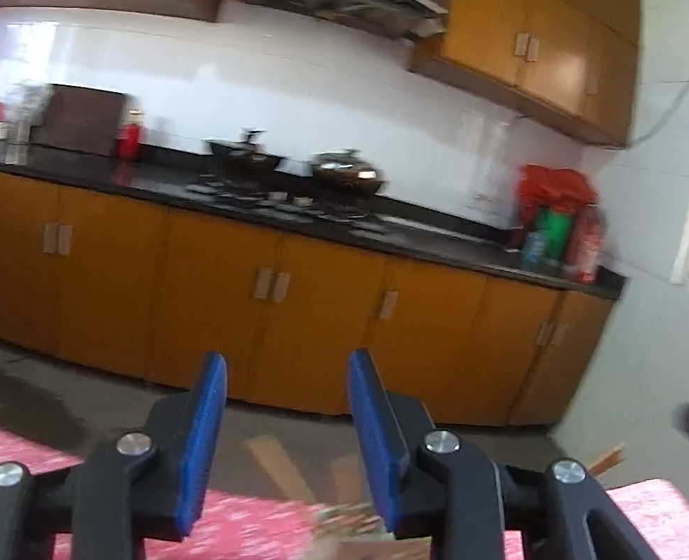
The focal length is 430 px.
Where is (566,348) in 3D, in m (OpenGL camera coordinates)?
(0.984, -0.306, -1.719)

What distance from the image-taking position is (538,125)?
1982 mm

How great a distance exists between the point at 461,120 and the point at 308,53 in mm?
772

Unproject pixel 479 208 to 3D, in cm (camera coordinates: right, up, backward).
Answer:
(67.1, 34.1, -204.6)

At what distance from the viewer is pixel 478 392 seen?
1702 millimetres

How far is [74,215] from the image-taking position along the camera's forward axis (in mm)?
1196

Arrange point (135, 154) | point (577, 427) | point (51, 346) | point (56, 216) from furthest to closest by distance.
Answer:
point (577, 427)
point (135, 154)
point (51, 346)
point (56, 216)

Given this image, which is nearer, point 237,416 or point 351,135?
point 237,416

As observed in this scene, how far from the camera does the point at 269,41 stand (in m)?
1.64

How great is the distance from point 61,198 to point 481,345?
63.17 inches

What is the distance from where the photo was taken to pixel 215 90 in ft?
5.46

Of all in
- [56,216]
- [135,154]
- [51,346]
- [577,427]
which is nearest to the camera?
[56,216]

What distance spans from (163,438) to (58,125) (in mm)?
1980

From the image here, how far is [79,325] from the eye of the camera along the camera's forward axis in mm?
1316

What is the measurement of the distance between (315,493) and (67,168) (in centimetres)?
136.9

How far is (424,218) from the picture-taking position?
1.99m

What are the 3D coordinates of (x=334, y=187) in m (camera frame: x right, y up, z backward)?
(-0.034, 0.337, -1.550)

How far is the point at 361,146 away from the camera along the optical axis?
1.85 m

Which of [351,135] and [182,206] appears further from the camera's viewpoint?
[351,135]

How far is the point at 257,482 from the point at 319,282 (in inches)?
26.72

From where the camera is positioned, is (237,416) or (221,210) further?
(237,416)

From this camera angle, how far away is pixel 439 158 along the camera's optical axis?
1.94 m

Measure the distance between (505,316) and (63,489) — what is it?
1.69 metres
